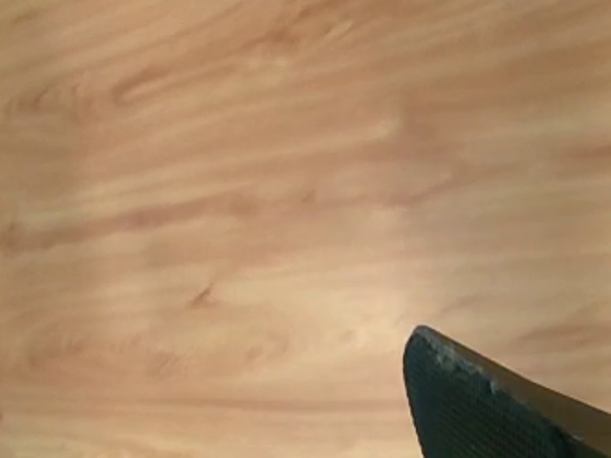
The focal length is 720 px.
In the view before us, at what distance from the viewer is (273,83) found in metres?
0.462

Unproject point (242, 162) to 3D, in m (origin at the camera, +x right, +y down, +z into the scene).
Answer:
(-0.043, -0.044, 0.478)

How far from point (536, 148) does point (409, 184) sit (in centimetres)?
7.1

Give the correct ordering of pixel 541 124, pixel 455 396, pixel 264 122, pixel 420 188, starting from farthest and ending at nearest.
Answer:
pixel 264 122, pixel 420 188, pixel 541 124, pixel 455 396

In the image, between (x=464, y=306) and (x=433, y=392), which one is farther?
(x=464, y=306)

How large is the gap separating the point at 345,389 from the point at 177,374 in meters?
0.131

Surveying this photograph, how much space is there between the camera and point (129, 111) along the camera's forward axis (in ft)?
1.679

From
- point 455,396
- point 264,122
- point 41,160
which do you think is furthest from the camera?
point 41,160

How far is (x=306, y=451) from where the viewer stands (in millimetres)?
484

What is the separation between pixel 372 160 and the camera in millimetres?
442

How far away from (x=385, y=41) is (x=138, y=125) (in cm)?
18.8

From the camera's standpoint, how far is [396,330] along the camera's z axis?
1.472 feet

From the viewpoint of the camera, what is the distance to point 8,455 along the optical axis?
2.016 ft

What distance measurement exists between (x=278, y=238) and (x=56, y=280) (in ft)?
0.685

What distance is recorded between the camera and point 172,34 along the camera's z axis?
49.0 centimetres

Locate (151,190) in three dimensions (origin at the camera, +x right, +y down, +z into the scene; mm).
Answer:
(-112, -28, 512)

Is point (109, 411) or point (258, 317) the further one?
point (109, 411)

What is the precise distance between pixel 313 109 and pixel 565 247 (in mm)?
165

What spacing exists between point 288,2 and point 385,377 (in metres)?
0.242

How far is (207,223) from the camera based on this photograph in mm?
496

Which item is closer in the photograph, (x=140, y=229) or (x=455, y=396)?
(x=455, y=396)

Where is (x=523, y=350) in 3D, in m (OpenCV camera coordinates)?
(0.120, 0.068, 0.419)

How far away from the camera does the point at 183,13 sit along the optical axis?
1.589 feet
